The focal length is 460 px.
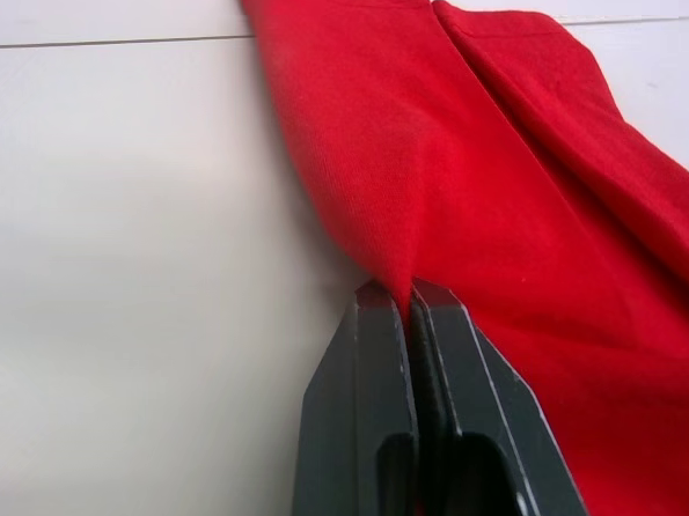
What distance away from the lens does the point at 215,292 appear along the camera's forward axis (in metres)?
0.100

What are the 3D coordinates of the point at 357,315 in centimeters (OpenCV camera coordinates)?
(0.2, 0.9, 7.2)

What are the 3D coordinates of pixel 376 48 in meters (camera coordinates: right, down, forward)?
(0.012, -0.079, 0.171)

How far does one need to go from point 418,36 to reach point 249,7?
0.075m

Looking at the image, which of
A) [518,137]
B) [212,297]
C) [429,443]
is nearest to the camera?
[429,443]

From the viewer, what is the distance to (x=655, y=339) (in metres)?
0.104

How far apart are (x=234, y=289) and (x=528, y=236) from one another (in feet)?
0.243

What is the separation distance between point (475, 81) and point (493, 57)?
25 millimetres

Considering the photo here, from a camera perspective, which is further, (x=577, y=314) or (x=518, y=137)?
(x=518, y=137)

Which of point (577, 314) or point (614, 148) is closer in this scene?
point (577, 314)

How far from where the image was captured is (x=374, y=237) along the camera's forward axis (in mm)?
90

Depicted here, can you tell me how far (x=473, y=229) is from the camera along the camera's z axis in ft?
0.359

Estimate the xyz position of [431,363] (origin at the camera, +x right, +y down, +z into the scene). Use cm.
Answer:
(1.2, 1.5, 6.5)

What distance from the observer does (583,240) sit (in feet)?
0.399

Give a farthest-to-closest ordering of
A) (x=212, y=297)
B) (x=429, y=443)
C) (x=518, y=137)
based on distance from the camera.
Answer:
(x=518, y=137) → (x=212, y=297) → (x=429, y=443)

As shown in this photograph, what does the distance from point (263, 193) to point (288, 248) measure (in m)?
0.020

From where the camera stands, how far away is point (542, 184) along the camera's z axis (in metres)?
0.137

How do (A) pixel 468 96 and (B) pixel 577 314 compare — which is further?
(A) pixel 468 96

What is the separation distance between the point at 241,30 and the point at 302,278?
0.133m

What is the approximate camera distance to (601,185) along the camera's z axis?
0.457ft

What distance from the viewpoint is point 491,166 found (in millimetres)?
138

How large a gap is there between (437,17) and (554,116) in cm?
7.5

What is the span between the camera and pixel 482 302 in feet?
0.323
